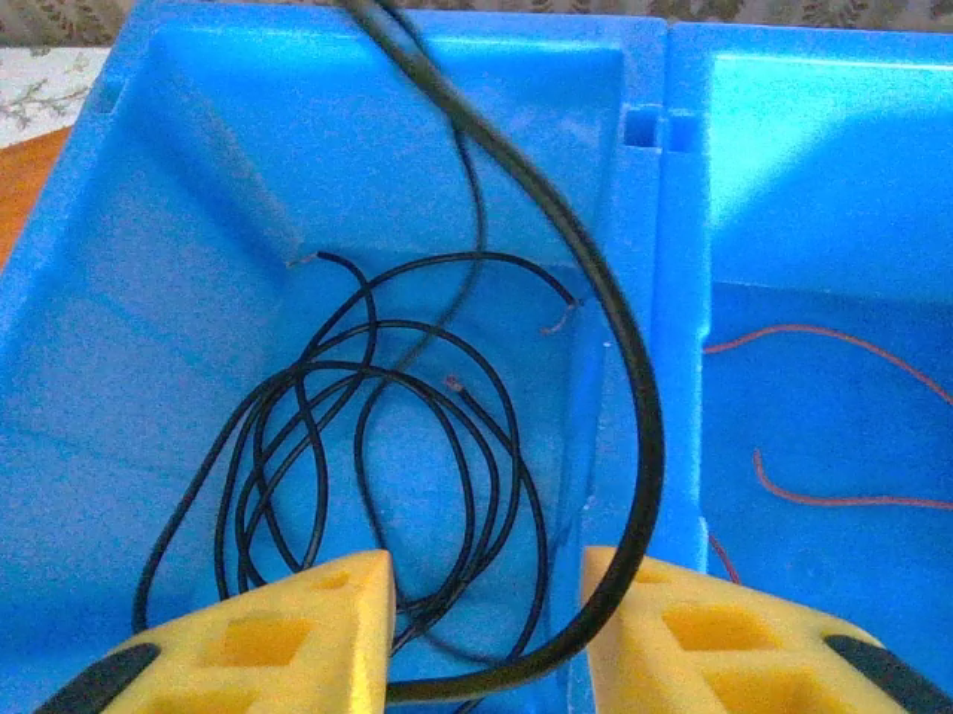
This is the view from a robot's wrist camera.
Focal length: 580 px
Side offset from my fingertips to the blue bin near <657, 298>? Use inches. Just the number. Positive means right. -> 1.4
Please estimate how far the blue bin near <657, 298> lies ahead of the gripper tips along its pointing axis. Use inches. Just the number. -> 1.8
